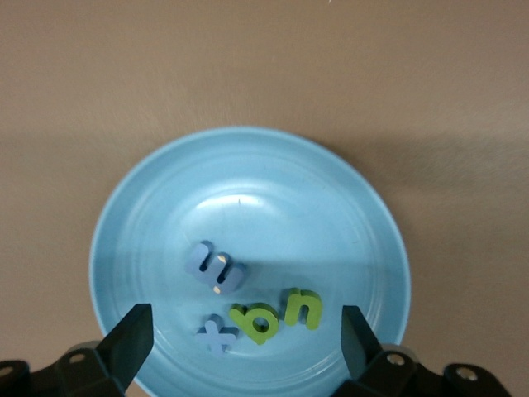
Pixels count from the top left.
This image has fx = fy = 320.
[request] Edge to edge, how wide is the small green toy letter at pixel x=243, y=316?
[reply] 0.027m
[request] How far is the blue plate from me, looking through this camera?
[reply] 0.208m
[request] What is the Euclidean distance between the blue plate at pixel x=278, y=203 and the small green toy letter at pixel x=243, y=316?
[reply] 0.080m
